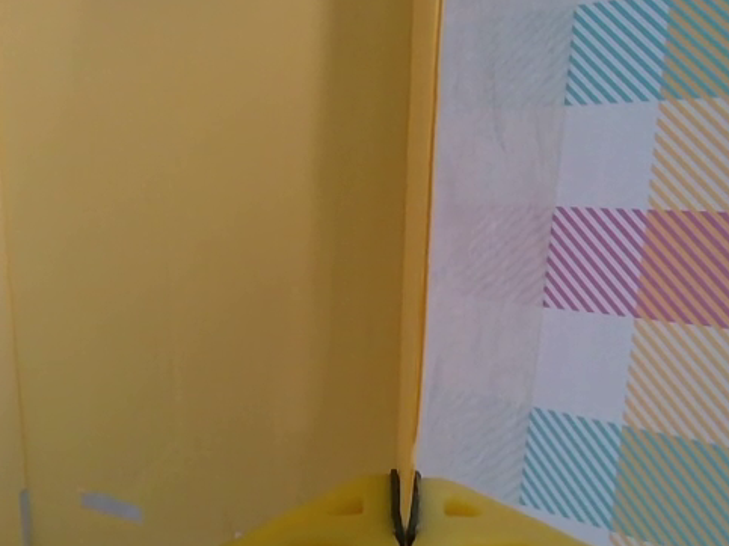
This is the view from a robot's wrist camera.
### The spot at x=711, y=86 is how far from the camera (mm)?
about 443 millimeters

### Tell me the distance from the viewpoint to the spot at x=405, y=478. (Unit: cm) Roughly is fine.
about 8 centimeters

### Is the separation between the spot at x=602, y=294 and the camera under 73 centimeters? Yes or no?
yes

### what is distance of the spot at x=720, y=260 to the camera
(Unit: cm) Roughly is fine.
about 43 centimeters

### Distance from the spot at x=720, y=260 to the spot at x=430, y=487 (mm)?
about 437 millimeters

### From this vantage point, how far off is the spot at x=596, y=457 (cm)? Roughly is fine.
about 47 centimeters

